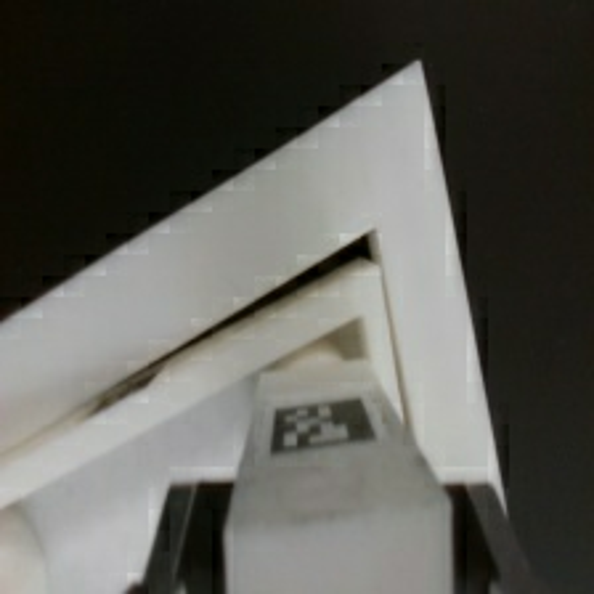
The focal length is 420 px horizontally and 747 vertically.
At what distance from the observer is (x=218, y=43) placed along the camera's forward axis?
144mm

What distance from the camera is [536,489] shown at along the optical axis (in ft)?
0.480

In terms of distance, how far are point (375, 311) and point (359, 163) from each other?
0.95 inches

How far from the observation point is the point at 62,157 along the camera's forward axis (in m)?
0.147

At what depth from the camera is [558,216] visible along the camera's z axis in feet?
0.468

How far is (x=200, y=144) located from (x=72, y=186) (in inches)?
1.80

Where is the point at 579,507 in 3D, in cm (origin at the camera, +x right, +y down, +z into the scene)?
(9.7, 4.2, 14.6)

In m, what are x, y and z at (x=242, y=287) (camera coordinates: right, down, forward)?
(-0.017, -0.001, 0.122)

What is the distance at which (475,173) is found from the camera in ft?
0.468

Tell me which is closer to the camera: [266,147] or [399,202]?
[399,202]

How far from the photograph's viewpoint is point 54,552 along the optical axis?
15.2cm

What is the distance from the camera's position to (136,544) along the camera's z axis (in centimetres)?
15.1

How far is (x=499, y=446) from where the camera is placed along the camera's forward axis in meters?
0.146

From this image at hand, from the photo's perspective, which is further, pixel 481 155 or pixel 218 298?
pixel 481 155

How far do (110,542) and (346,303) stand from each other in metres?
0.101

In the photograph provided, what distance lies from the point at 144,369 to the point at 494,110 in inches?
4.84

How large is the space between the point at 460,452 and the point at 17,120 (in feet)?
0.524

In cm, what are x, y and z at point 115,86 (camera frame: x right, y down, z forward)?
(-6.4, -4.0, 14.5)

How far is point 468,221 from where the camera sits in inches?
5.64

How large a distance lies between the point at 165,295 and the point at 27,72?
74 millimetres

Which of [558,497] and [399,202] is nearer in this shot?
[399,202]
